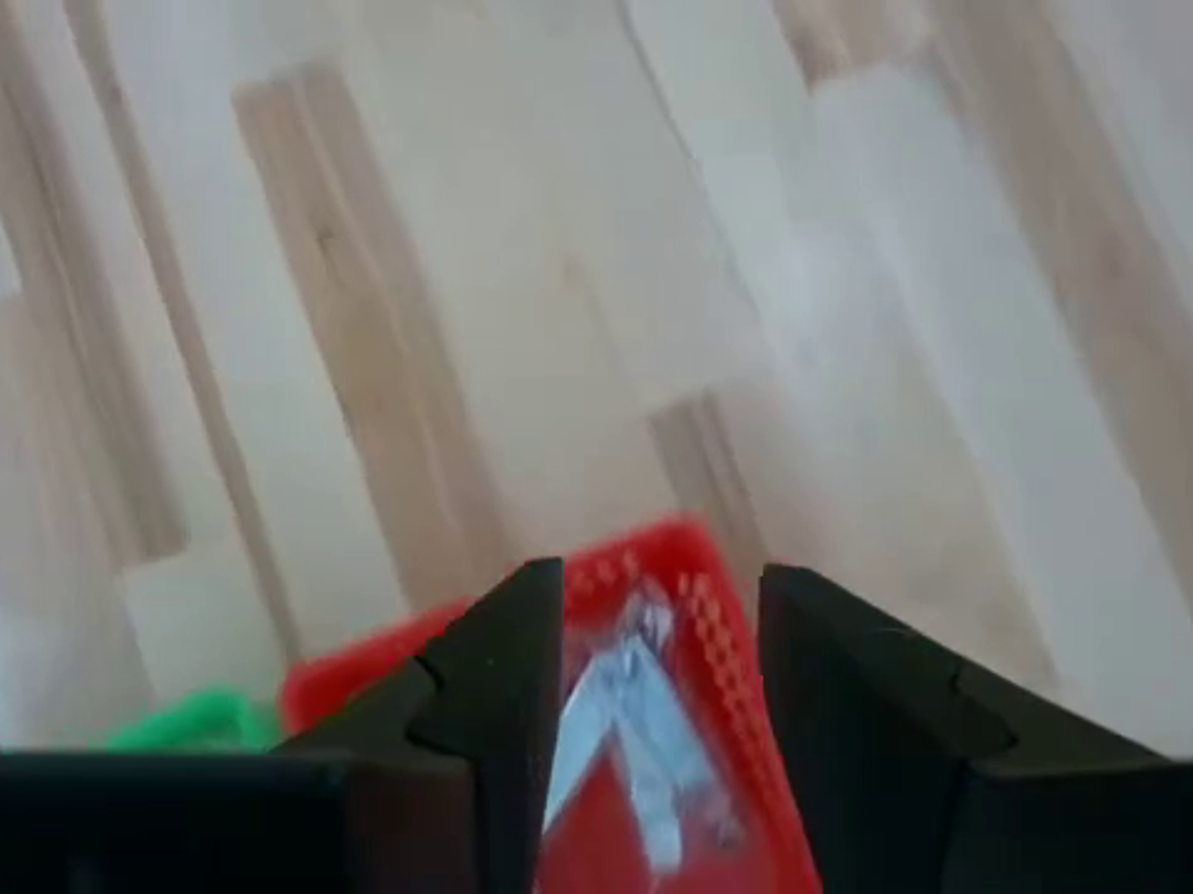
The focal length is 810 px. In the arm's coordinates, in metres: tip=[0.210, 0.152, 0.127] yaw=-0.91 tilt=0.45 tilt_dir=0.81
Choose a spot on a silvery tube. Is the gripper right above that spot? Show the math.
Silvery tube: pixel (622, 708)
Going straight down, the gripper lands at: (656, 556)
Error right in the image ≈ -0.010 m
Error up in the image ≈ -0.047 m
Image right, in the arm's axes = (cos(yaw), sin(yaw)) = (cos(-0.91), sin(-0.91)) = (0.614, -0.790)
Image up, in the arm's axes = (-sin(yaw), cos(yaw)) = (0.790, 0.614)
Move = error right · image right + error up · image up = -0.010 · (0.614, -0.790) + (-0.047) · (0.790, 0.614) = (-0.043, -0.021) m
New position = tip + move = (0.210, 0.152) + (-0.043, -0.021) = (0.167, 0.131) m
Length of the move = √((-0.043)² + (-0.021)²) = 0.048 m
Lined up (within 0.02 m)? 0.048 ≥ 0.02, so no
